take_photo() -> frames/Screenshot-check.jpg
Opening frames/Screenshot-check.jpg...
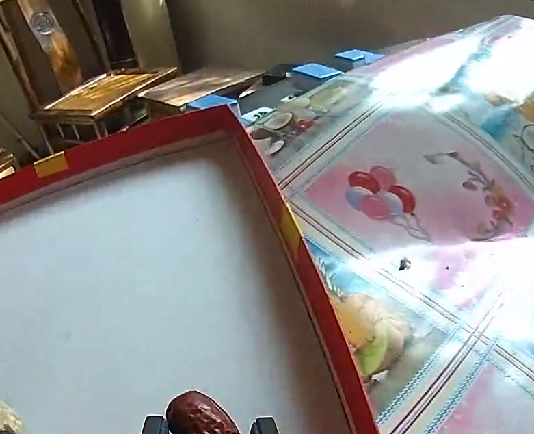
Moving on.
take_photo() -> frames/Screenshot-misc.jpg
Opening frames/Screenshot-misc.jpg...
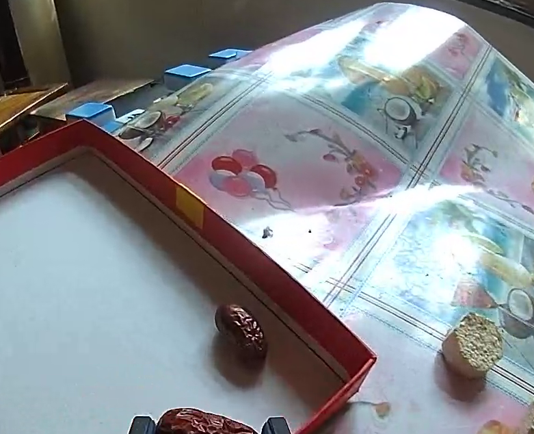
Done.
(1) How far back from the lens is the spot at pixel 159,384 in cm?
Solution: 16.3 cm
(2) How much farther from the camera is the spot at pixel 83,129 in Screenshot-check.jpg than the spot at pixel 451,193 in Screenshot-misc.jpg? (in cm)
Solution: 100.7 cm
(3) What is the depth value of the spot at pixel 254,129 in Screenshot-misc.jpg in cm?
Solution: 31.5 cm
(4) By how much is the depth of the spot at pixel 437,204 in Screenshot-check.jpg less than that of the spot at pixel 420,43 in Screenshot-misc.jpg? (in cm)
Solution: 15.7 cm
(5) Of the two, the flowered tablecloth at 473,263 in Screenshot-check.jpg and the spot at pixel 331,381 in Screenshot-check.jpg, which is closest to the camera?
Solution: the spot at pixel 331,381 in Screenshot-check.jpg
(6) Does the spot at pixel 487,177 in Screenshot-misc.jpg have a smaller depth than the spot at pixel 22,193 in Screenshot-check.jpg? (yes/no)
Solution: no
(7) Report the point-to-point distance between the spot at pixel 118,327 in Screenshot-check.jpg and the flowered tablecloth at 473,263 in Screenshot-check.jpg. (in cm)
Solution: 20.1 cm
